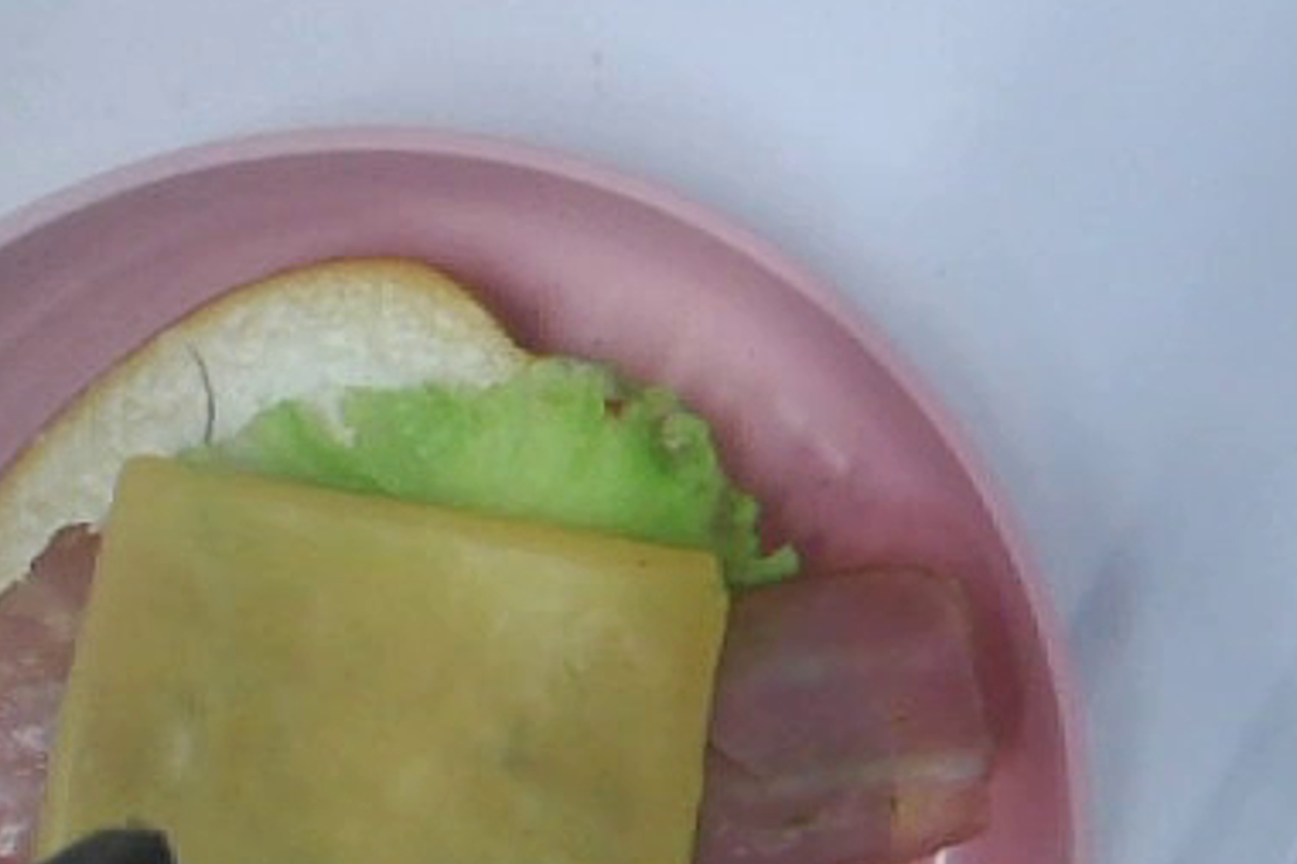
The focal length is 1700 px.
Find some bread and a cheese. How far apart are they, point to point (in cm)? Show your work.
Bread: at (325, 329), depth ≈ 24.6 cm
Cheese: at (407, 729), depth ≈ 23.9 cm
Difference in the image plane ≈ 5.8 cm
Depth difference = 24.6 - 23.9 = 0.7 cm
Distance = √(difference in the image plane² + depth difference²) = √(5.8² + 0.7²) = 5.8 cm
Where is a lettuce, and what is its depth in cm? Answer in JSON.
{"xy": [558, 445], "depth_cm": 24.8}
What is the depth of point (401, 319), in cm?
24.8
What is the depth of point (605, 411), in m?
0.252
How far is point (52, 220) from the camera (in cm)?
23.1
